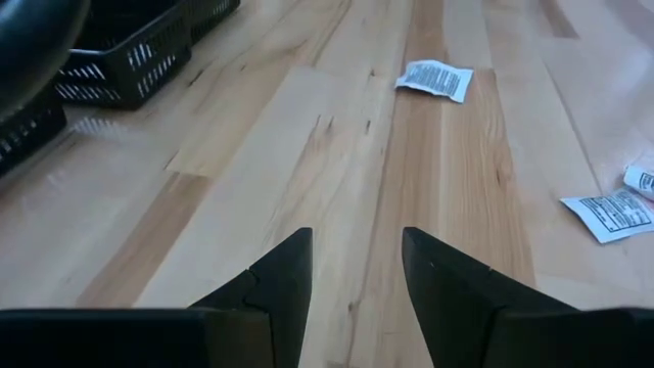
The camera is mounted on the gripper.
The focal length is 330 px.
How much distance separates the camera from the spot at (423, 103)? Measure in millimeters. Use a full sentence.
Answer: The spot at (423, 103) has a depth from the camera of 255 mm.
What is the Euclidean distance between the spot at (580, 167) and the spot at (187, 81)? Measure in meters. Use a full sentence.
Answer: As the crow flies, the spot at (580, 167) to the spot at (187, 81) is 0.305 m.
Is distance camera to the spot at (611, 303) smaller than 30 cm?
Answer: Yes
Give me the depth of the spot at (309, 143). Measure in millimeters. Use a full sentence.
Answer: Relative to the camera, the spot at (309, 143) sits at a depth of 226 mm.
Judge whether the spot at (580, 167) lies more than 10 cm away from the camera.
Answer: Yes
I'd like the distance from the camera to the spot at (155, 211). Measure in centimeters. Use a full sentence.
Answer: Relative to the camera, the spot at (155, 211) sits at a depth of 18.8 cm.
